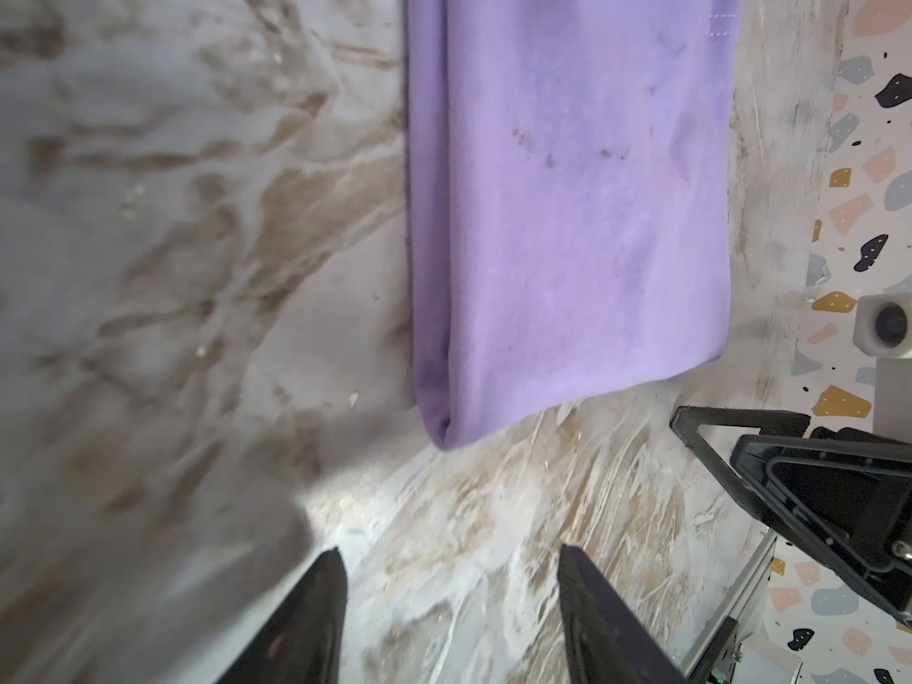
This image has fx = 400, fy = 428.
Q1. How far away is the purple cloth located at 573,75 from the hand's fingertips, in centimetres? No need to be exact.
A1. I estimate 13 centimetres.

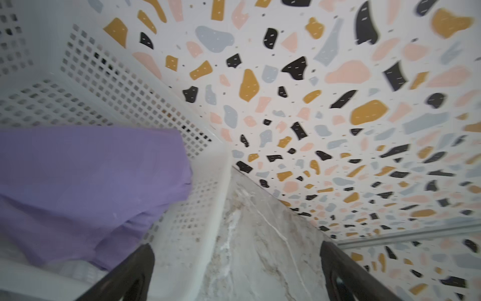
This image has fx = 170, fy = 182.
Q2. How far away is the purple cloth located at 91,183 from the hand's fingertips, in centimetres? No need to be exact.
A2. I estimate 22 centimetres.

